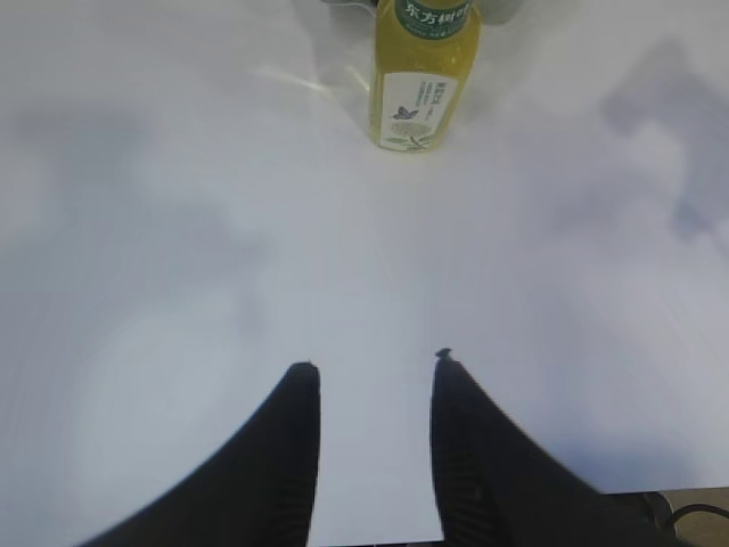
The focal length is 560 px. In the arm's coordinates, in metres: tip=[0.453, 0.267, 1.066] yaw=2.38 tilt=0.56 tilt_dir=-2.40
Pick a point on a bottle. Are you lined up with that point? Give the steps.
Bottle: pixel (422, 74)
Spot straight below the gripper: (353, 373)
Offset right in the image ≈ 0.035 m
Offset up in the image ≈ 0.173 m
Image right, in the arm's axes = (cos(yaw), sin(yaw)) = (cos(2.38), sin(2.38)) = (-0.724, 0.690)
Image up, in the arm's axes = (-sin(yaw), cos(yaw)) = (-0.690, -0.724)
Move = offset right × image right + offset up × image up = 0.035 × (-0.724, 0.690) + 0.173 × (-0.690, -0.724) = (-0.145, -0.101) m
Goal = tip + move = (0.453, 0.267) + (-0.145, -0.101) = (0.308, 0.166) m
Length of the move = √((-0.145)² + (-0.101)²) = 0.177 m
Lined up (within 0.02 m)? 0.177 ≥ 0.02, so no
